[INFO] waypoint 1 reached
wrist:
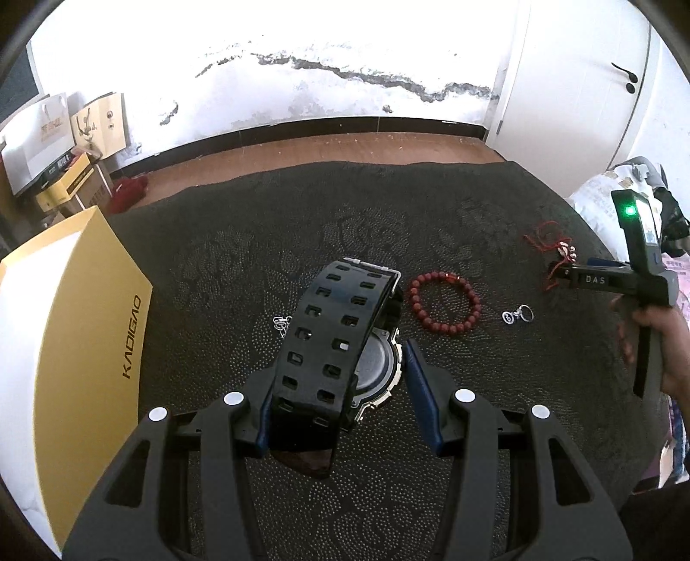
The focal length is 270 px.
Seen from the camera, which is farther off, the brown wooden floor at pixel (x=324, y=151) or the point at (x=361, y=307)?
the brown wooden floor at pixel (x=324, y=151)

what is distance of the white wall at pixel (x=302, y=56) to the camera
0.95 m

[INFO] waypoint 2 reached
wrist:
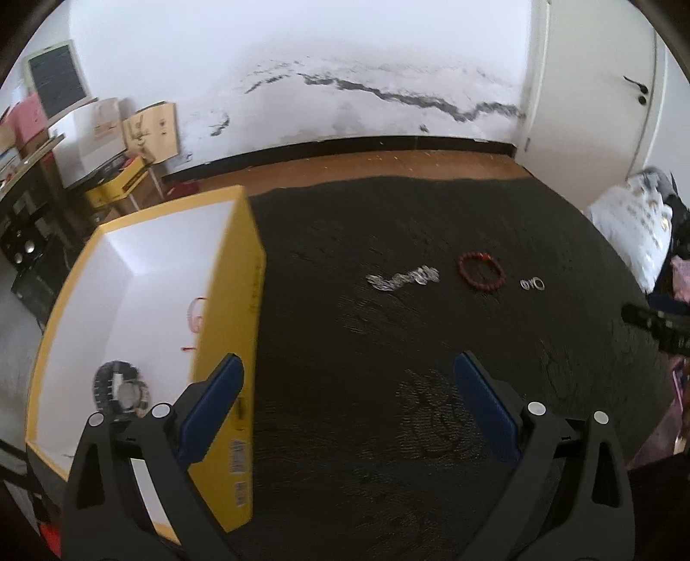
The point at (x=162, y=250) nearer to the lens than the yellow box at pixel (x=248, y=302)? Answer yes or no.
no

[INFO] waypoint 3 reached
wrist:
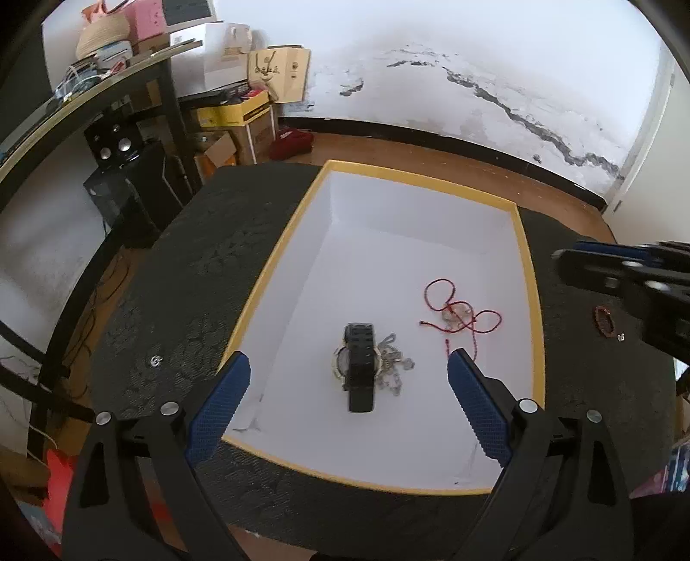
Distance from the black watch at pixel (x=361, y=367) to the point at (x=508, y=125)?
1.64 m

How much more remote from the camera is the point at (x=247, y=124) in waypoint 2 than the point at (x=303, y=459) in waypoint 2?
1.05 m

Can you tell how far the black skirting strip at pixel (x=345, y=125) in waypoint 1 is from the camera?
1.32 m

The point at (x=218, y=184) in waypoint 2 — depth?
1.36 m

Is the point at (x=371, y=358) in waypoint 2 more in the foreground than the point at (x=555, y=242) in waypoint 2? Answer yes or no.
yes

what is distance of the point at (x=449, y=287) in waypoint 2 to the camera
0.29 m

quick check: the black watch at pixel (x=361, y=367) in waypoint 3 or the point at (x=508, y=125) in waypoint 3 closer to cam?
the black watch at pixel (x=361, y=367) in waypoint 3

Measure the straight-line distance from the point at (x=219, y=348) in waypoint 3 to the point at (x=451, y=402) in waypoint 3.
0.26 m

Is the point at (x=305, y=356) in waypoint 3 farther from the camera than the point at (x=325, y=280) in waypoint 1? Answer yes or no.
yes

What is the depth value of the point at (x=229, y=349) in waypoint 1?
0.19 m

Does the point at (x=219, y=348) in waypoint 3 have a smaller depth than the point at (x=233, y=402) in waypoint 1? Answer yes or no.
no

